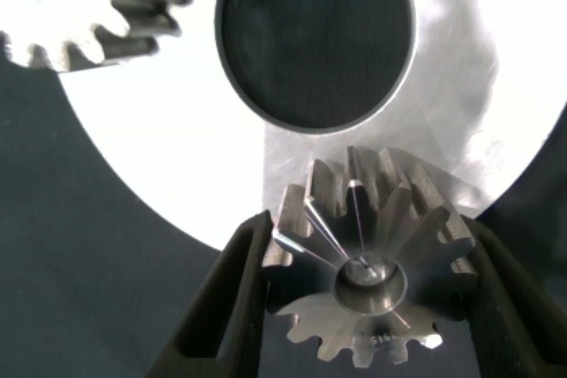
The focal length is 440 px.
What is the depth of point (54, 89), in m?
0.128
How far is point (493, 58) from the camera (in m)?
0.119
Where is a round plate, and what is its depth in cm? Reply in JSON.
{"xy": [209, 161], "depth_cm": 13.2}
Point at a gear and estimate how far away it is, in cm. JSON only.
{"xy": [366, 262], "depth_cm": 10.5}
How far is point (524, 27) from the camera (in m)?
0.115
